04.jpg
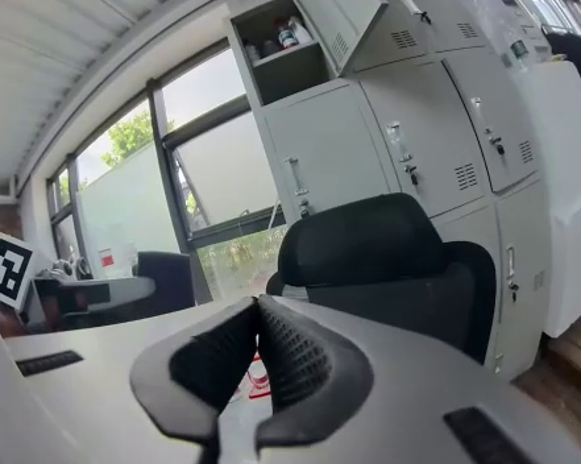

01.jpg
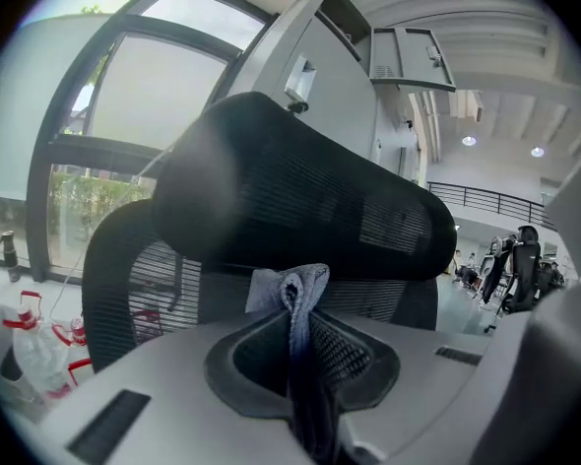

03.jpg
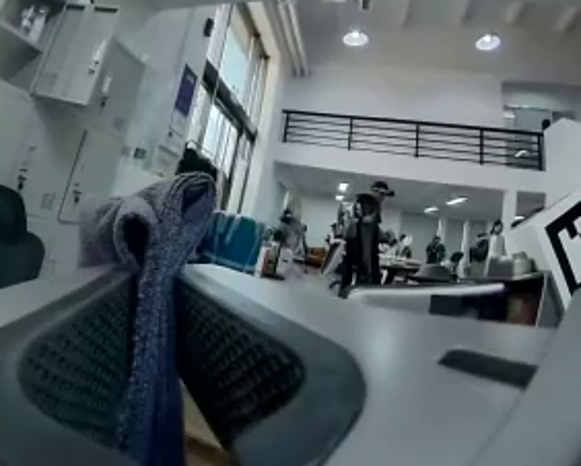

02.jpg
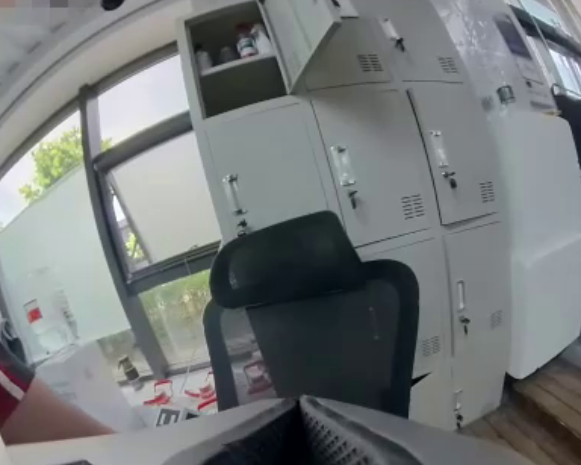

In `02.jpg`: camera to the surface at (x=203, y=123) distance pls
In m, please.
The distance between the lens and the surface at (x=203, y=123) is 0.62m.
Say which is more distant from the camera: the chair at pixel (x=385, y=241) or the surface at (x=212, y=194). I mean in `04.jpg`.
Between the surface at (x=212, y=194) and the chair at pixel (x=385, y=241), the one that lies farther from the camera is the surface at (x=212, y=194).
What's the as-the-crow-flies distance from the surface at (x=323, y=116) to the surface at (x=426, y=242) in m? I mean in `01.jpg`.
The estimated distance from the surface at (x=426, y=242) to the surface at (x=323, y=116) is 0.27m.
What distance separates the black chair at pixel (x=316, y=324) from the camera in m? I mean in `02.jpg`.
In camera coordinates, the black chair at pixel (x=316, y=324) has a depth of 0.47m.
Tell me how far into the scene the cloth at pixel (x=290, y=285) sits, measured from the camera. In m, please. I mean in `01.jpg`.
The z-distance from the camera to the cloth at pixel (x=290, y=285) is 0.10m.
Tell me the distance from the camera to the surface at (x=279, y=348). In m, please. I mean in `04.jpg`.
The surface at (x=279, y=348) has a depth from the camera of 0.09m.
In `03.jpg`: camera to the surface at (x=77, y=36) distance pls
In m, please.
The camera sees the surface at (x=77, y=36) at a depth of 0.79m.
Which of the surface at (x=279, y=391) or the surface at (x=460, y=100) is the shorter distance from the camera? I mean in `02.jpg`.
For the surface at (x=279, y=391) versus the surface at (x=460, y=100), closer to the camera is the surface at (x=279, y=391).
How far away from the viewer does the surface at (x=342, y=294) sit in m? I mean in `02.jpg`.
The surface at (x=342, y=294) appears at a camera distance of 0.46m.
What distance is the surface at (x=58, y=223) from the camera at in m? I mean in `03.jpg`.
From the lens, the surface at (x=58, y=223) is about 1.12m away.
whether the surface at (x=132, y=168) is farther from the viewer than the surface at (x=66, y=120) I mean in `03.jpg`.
yep
